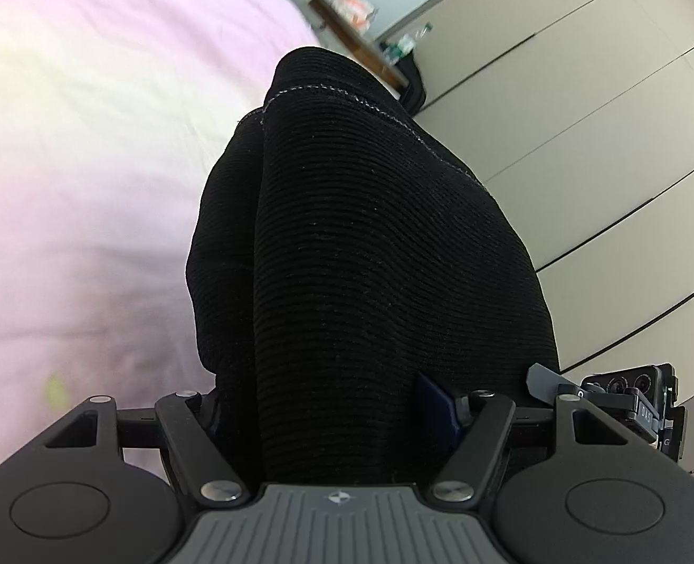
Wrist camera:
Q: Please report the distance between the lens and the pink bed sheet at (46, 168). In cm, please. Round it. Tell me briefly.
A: It's 19 cm away.
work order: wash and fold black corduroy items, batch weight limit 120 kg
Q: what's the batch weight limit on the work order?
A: the batch weight limit is 120 kg.
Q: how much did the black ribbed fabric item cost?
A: can't tell from a photo
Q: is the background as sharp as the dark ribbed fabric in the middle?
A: no, the background looks blurrier than the ribbed fabric.
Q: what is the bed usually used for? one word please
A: sleeping
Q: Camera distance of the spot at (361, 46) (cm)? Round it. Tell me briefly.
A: Depth: 100 cm.
